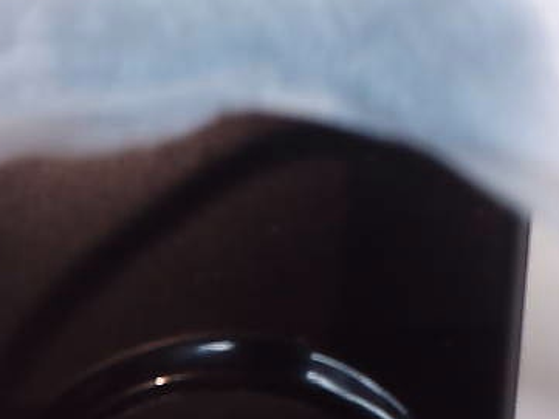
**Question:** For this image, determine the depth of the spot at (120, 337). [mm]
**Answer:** 87 mm

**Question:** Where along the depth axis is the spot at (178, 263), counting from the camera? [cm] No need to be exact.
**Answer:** 9 cm

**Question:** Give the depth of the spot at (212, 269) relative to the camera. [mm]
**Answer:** 89 mm

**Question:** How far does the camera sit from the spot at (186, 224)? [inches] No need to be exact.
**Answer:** 4 in

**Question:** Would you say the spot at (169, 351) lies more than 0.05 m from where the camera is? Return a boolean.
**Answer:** True

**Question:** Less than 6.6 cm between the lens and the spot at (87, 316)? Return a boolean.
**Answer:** False

